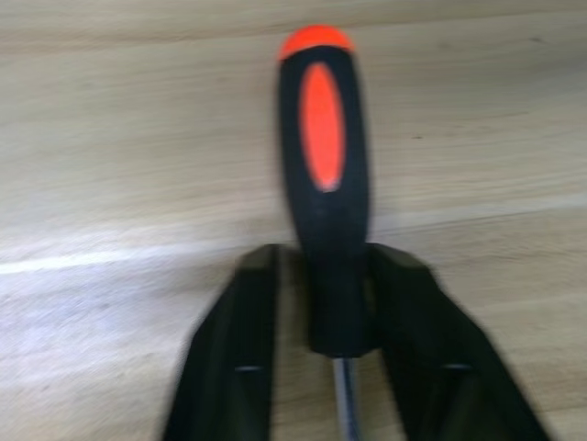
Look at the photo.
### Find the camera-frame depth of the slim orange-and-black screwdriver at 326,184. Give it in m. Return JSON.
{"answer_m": 0.091}

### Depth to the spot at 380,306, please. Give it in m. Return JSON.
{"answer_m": 0.086}

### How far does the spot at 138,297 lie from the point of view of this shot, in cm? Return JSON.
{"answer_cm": 10.4}

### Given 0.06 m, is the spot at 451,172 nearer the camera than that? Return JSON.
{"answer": false}

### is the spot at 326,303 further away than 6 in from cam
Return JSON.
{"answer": false}

